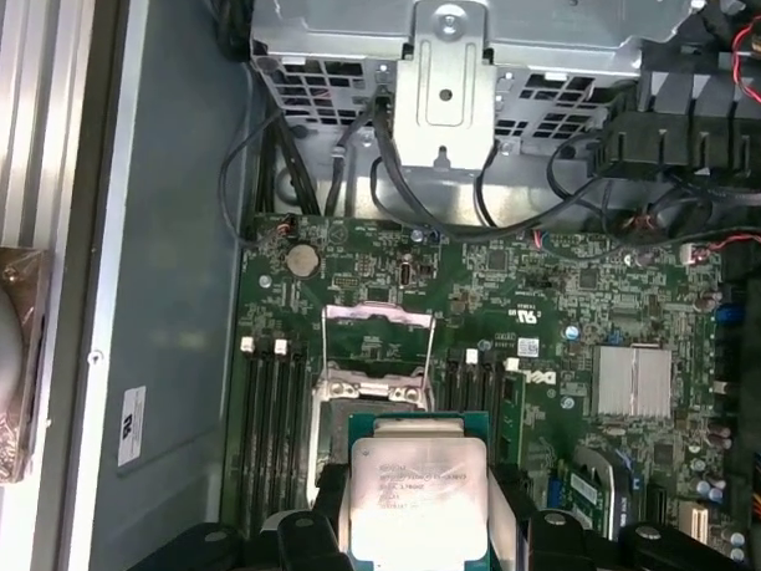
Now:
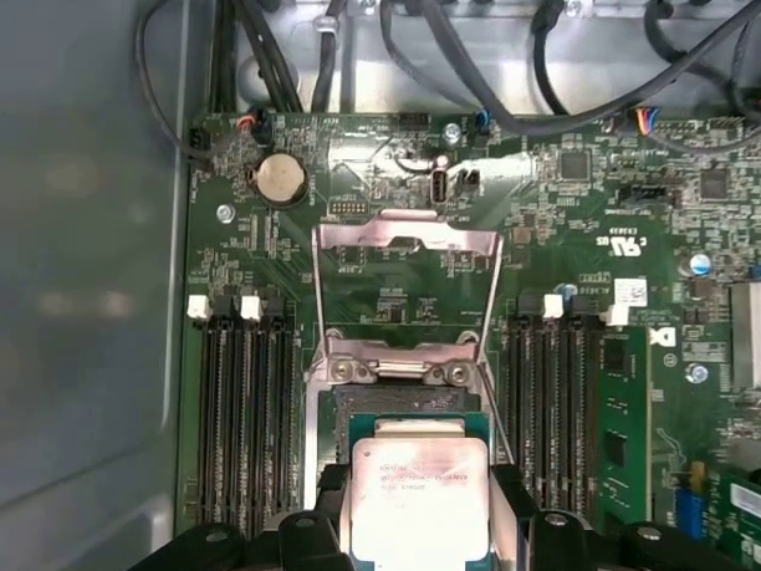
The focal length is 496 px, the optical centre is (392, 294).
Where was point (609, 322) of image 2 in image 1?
[507, 368]
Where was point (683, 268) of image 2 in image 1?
[563, 333]
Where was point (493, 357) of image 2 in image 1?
[435, 385]
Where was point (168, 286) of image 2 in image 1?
[227, 329]
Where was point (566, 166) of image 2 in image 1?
[491, 261]
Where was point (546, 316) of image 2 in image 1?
[467, 362]
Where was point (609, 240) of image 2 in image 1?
[517, 312]
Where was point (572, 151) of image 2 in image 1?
[496, 251]
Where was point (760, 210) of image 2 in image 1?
[617, 297]
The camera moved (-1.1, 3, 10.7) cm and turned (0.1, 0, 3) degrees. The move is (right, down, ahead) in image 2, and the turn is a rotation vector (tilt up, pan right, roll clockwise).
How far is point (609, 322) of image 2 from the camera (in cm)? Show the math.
Same point in image 1: (507, 368)
Lens distortion: small
With the camera's turn undone = (507, 368) rotated by (-0.1, 0, -3) degrees = (511, 363)
Disparity in x = 511 − 609 = -98 px
Pixels from centre = 511 − 392 = 119 px
Depth = (focal length × move right − pixels from centre × move ahead) ÷ disparity = (496 × (-1.1) − 119 × 10.7) ÷ (-98) = (-545.6 − 1273.3) ÷ (-98) = -1818.9 ÷ (-98) = 18.6 cm
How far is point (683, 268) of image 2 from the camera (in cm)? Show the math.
Same point in image 1: (563, 333)
Lens distortion: small
With the camera's turn undone = (563, 333) rotated by (-0.1, 0, -3) degrees = (565, 325)
Disparity in x = 565 − 683 = -118 px
Pixels from centre = 565 − 392 = 173 px
Depth = (focal length × move right − pixels from centre × move ahead) ÷ disparity = (496 × (-1.1) − 173 × 10.7) ÷ (-118) = (-545.6 − 1851.1) ÷ (-118) = -2396.7 ÷ (-118) = 20.3 cm
